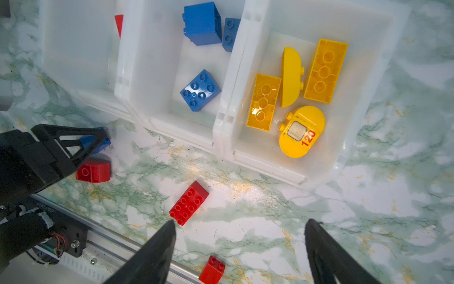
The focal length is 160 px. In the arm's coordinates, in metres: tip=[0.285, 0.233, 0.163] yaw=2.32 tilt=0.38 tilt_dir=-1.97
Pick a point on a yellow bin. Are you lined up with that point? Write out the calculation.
Yellow bin: at (368, 73)
Where the gripper would land: (252, 168)
Gap right in the image: about 0.102 m
Gap up in the image: about 0.096 m
Image right, in the arm's axes = (cos(yaw), sin(yaw)) = (cos(2.32), sin(2.32)) = (-0.681, 0.732)
Image up, in the arm's axes = (-sin(yaw), cos(yaw)) = (-0.732, -0.681)
Move = gap right * image right + gap up * image up = 0.102 * (-0.681, 0.732) + 0.096 * (-0.732, -0.681) = (-0.140, 0.009) m
Goal = tip + move = (0.285, 0.233) + (-0.140, 0.009) = (0.145, 0.242) m
Distance to move = sqrt((-0.140)^2 + 0.009^2) = 0.140 m
Lined up (within 0.02 m)? 0.140 >= 0.02, so no
